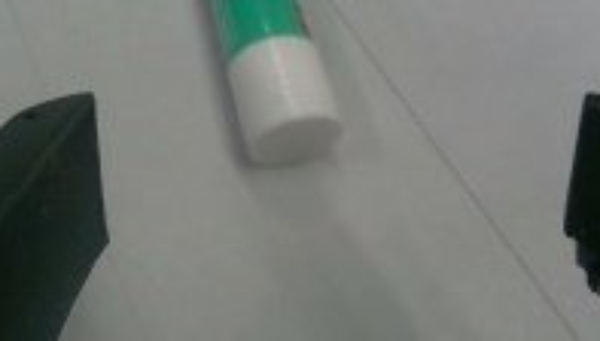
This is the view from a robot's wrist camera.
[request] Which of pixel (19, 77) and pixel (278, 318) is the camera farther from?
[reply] Pixel (19, 77).
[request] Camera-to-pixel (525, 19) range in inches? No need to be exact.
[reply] 8 in.
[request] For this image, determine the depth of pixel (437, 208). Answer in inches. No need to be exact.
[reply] 7 in.
